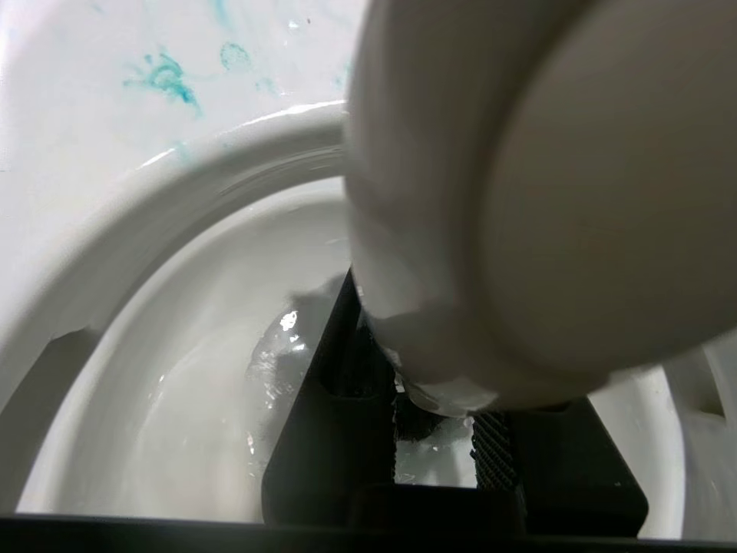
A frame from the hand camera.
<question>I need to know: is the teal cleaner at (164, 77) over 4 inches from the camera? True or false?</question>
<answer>True.</answer>
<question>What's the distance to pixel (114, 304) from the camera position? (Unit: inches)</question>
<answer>About 8.1 inches.</answer>
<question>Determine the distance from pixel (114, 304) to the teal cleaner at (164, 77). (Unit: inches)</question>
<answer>About 3.7 inches.</answer>
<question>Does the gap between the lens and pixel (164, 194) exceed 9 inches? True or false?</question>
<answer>False.</answer>
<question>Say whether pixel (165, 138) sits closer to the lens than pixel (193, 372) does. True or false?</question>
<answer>True.</answer>
